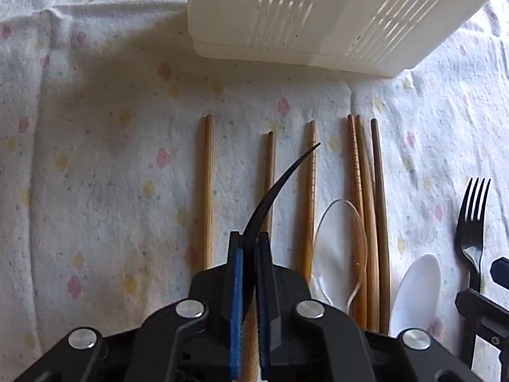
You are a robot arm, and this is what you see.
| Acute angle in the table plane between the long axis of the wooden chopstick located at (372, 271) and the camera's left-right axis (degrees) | 89° |
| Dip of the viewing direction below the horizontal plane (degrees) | 76° |
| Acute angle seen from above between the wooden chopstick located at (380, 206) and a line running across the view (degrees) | 89° |
